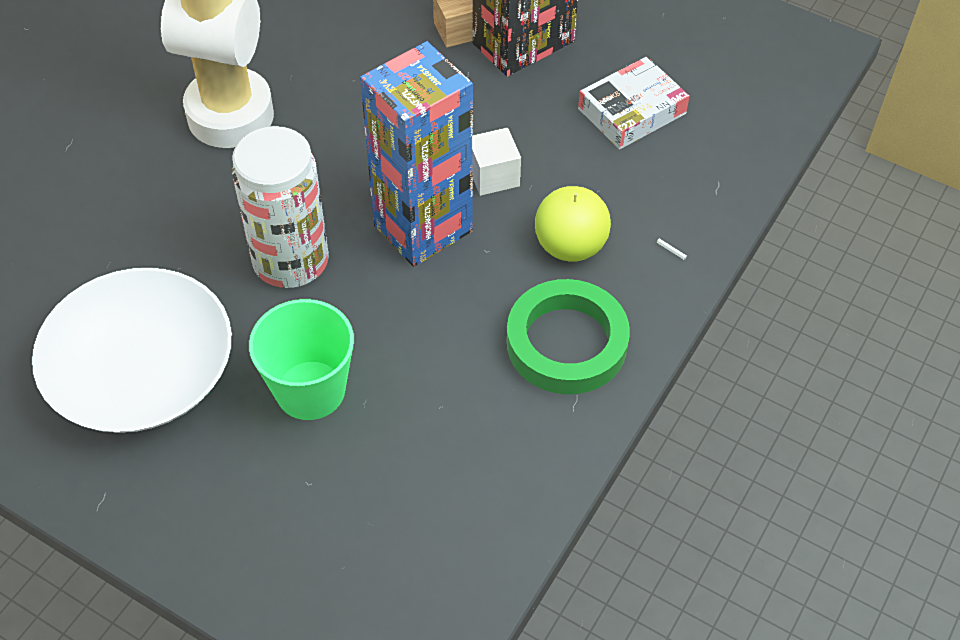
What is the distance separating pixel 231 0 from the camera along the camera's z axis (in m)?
1.22

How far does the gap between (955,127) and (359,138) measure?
136.3cm

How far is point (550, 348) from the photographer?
1.20 m

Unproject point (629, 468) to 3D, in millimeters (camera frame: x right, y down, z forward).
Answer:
(236, 234, 2072)

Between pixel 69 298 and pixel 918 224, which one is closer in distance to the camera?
pixel 69 298

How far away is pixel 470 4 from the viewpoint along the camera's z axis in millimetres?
1399

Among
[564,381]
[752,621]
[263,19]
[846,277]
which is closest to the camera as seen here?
[564,381]

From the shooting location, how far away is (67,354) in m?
1.17

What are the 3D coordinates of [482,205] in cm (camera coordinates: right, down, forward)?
(0.2, -11.3, 129.3)

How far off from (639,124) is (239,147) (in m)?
0.42

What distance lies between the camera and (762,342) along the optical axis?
7.253ft

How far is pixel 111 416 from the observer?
1.14 meters

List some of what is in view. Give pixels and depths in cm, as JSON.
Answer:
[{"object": "block", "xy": [495, 162], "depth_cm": 127.0}]

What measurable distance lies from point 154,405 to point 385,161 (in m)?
0.30

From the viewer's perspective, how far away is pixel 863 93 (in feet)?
8.35

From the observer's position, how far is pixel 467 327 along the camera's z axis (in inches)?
47.63

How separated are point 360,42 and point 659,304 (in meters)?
0.46

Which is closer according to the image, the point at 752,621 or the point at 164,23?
the point at 164,23
